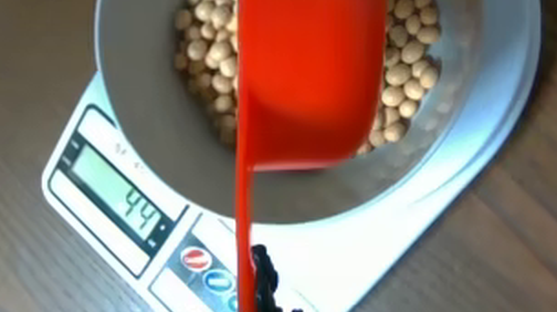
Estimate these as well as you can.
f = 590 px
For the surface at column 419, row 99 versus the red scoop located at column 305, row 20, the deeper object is the surface at column 419, row 99.
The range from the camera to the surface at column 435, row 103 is 19.3 centimetres.
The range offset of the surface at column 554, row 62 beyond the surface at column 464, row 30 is 5.2 centimetres.
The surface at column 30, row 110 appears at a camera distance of 30.8 centimetres.
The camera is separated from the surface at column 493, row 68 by 19.9 centimetres.
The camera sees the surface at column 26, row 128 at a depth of 30.9 centimetres.
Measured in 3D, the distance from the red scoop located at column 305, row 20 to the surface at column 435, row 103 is 8.8 centimetres.
